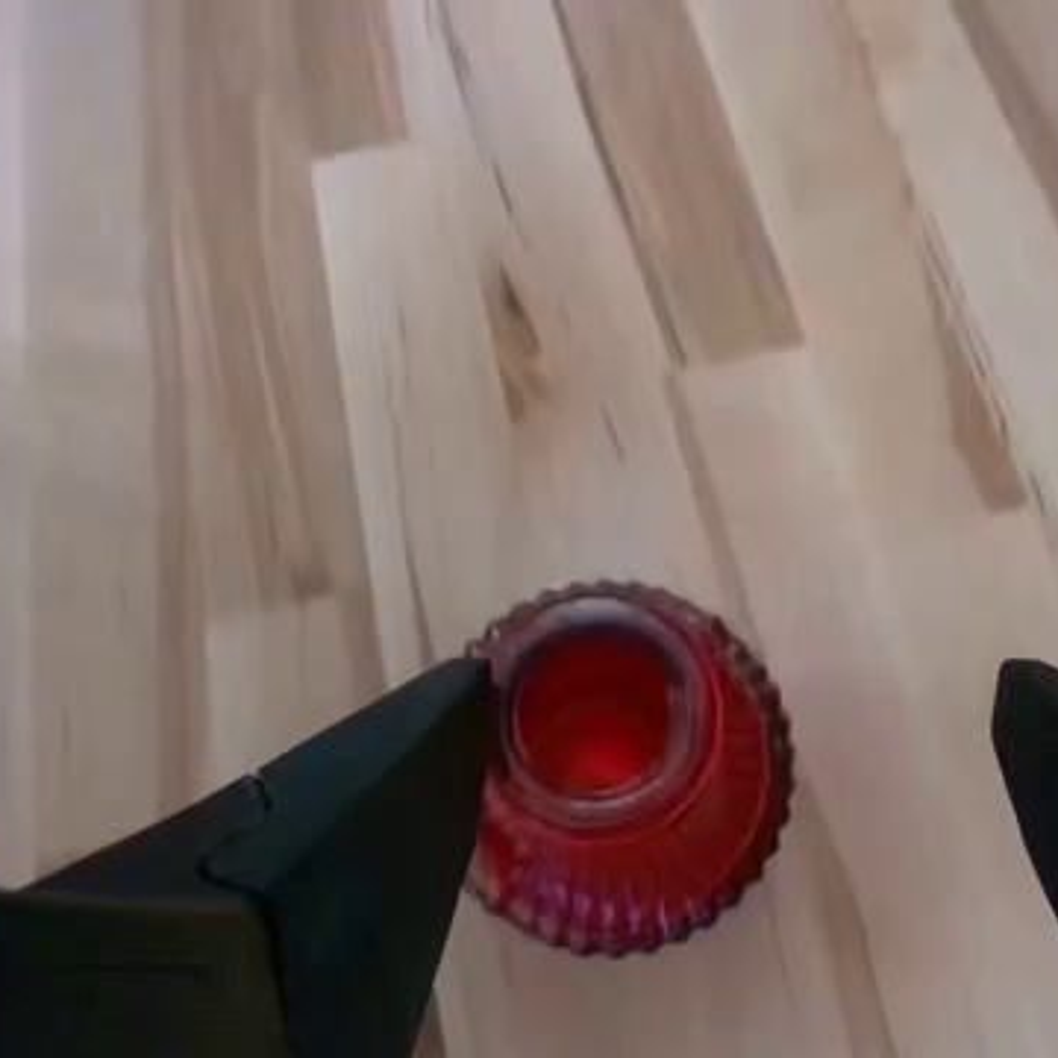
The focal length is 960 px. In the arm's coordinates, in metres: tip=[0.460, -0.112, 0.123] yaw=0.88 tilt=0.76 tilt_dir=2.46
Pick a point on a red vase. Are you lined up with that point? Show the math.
Red vase: pixel (642, 774)
Where the gripper would land if lowered straight down: (742, 762)
Error right in the picture ≈ -0.016 m
Error up in the picture ≈ -0.001 m
Picture right, in the arm's axes = (cos(yaw), sin(yaw)) = (cos(0.88), sin(0.88)) = (0.637, 0.771)
Picture up, in the arm's axes = (-sin(yaw), cos(yaw)) = (-0.771, 0.637)
Move = error right · picture right + error up · picture up = -0.016 · (0.637, 0.771) + (-0.001) · (-0.771, 0.637) = (-0.009, -0.013) m
Target = tip + move = (0.460, -0.112) + (-0.009, -0.013) = (0.451, -0.125) m
Distance to move = √((-0.009)² + (-0.013)²) = 0.016 m
Lined up (within 0.02 m)? 0.016 < 0.02, so yes
